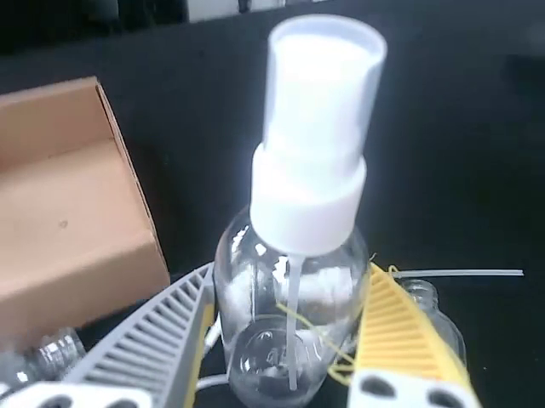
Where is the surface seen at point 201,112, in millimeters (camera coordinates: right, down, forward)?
(-56, -79, 353)

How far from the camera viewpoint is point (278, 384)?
117mm

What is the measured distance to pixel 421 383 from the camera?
72 millimetres

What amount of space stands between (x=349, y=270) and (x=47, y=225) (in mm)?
243

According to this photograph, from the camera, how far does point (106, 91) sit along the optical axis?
1.225 feet

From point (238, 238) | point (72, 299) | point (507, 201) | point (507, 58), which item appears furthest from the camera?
point (507, 58)

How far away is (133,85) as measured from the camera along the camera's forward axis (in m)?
0.379

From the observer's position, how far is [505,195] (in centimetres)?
29.1

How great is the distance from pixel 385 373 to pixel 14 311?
0.185m

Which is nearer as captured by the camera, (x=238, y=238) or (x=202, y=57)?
(x=238, y=238)

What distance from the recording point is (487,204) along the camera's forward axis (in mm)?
286

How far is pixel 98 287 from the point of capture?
0.204 m

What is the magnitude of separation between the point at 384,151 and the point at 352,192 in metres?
0.258

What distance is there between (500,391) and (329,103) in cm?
21.7

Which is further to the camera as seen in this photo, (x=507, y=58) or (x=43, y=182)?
(x=507, y=58)

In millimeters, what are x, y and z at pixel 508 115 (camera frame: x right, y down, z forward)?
(222, -75, 350)

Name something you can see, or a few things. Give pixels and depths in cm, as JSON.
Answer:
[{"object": "upright topped bottle", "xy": [281, 341], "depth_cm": 10.5}]

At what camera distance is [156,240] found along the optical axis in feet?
0.659
